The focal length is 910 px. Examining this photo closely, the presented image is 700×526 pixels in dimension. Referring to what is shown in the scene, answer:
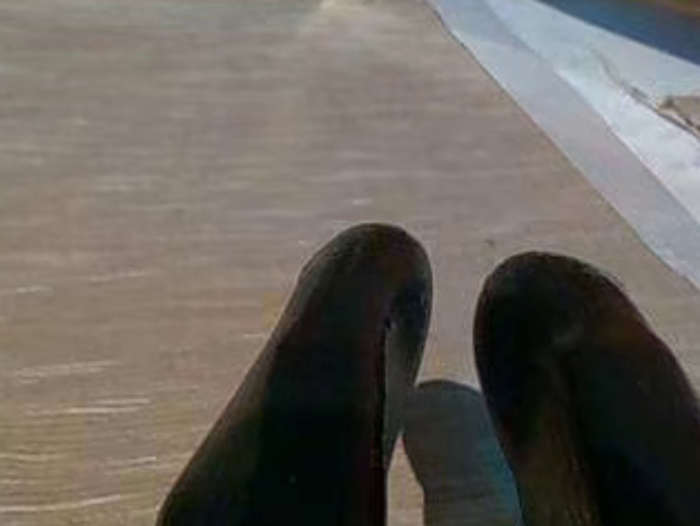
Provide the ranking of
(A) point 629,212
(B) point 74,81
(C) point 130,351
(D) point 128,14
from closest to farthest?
(C) point 130,351, (A) point 629,212, (B) point 74,81, (D) point 128,14

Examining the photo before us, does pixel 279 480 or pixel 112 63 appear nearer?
pixel 279 480

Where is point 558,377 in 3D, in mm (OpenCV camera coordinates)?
(18, 10, 78)

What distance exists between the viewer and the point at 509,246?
17.2 cm

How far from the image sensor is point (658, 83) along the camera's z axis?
9.74 inches

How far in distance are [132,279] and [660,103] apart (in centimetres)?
15.0

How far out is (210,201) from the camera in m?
0.177

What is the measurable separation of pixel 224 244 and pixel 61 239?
0.094ft

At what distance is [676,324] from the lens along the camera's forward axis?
15.6cm

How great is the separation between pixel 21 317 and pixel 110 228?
0.028 m

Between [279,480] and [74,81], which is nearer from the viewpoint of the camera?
[279,480]

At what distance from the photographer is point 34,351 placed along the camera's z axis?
5.45 inches

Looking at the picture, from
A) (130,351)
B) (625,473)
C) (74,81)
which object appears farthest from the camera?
(74,81)

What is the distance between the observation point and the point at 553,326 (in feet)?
0.274

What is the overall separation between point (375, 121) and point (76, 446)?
0.376 feet

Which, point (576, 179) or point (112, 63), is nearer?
point (576, 179)

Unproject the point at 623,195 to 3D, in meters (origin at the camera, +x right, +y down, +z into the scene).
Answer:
(0.059, -0.014, 0.193)

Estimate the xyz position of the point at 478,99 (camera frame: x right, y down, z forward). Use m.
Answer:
(0.033, -0.041, 0.229)

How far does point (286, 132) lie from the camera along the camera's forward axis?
20.5 cm

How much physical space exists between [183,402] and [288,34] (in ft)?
0.492

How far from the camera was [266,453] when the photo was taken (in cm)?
6.8

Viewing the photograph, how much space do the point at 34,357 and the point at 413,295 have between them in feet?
0.221

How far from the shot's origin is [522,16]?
0.288 m
